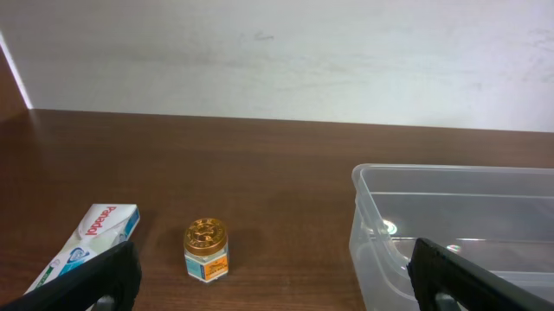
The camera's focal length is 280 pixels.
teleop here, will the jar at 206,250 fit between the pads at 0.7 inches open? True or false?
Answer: False.
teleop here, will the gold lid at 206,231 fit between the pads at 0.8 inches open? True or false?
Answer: False.
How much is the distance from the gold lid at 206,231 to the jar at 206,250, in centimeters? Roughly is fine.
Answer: 2 centimeters.
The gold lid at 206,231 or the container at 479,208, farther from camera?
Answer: The container.
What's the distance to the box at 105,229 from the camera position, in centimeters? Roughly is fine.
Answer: 28 centimeters.
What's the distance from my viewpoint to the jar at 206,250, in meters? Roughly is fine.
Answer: 0.25 meters.
